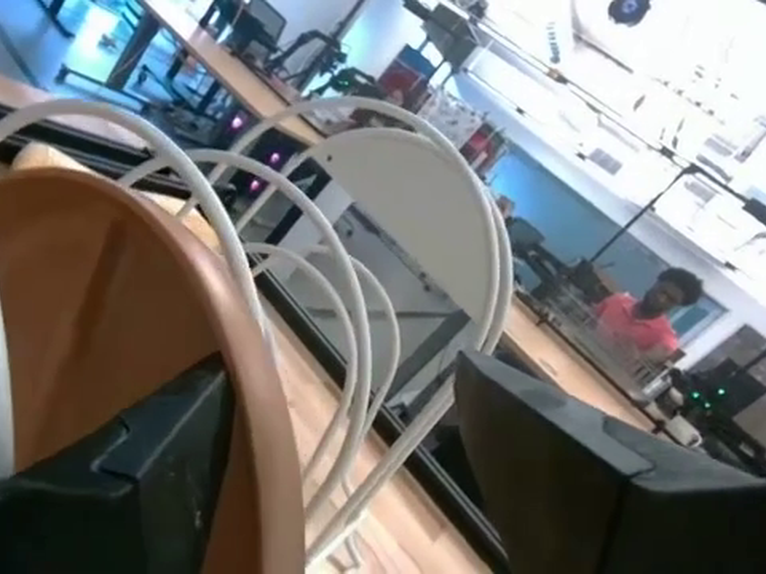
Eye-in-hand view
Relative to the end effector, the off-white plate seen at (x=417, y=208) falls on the right.
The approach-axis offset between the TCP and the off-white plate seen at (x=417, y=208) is 0.208 meters.
